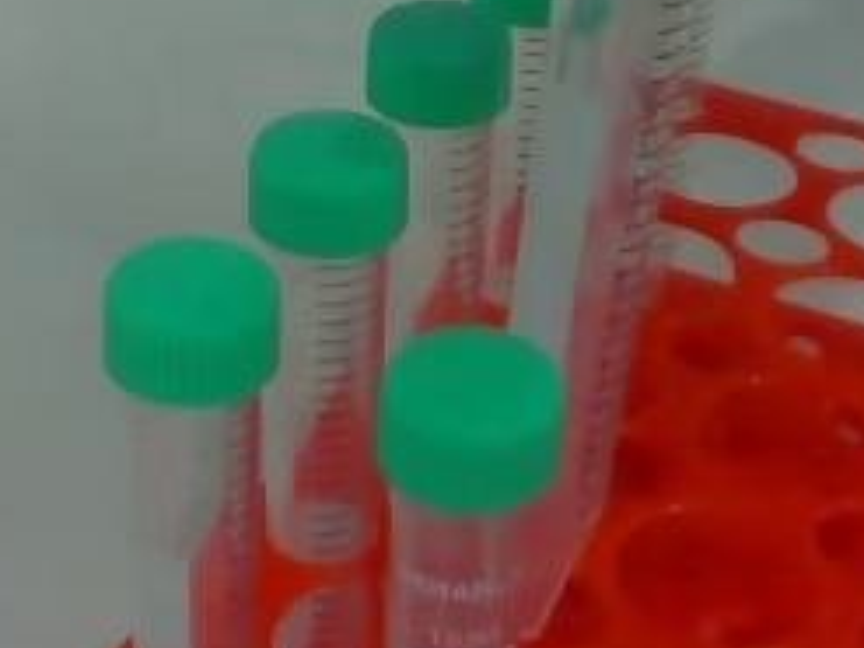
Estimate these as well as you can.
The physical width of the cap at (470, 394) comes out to 0.8 in.
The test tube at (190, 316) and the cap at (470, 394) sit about 1.3 in from each other.
